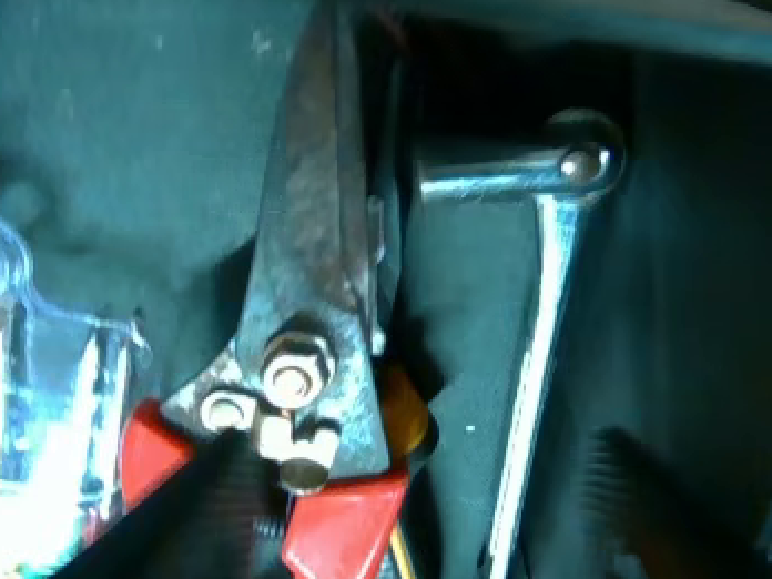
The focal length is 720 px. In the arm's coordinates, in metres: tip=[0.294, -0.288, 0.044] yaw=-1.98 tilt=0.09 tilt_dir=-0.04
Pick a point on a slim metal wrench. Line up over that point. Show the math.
Slim metal wrench: pixel (544, 338)
Where the gripper would land: (432, 288)
Error right in the picture ≈ 0.023 m
Error up in the picture ≈ -0.010 m
Picture right, in the arm's axes = (cos(yaw), sin(yaw)) = (cos(-1.98), sin(-1.98)) = (-0.398, -0.917)
Picture up, in the arm's axes = (-sin(yaw), cos(yaw)) = (0.917, -0.398)
Move = error right × picture right + error up × picture up = 0.023 × (-0.398, -0.917) + (-0.010) × (0.917, -0.398) = (-0.018, -0.017) m
Goal = tip + move = (0.294, -0.288) + (-0.018, -0.017) = (0.276, -0.305) m
Distance to move = √((-0.018)² + (-0.017)²) = 0.025 m
Lined up to begin with (within 0.02 m)? 0.025 ≥ 0.02, so no
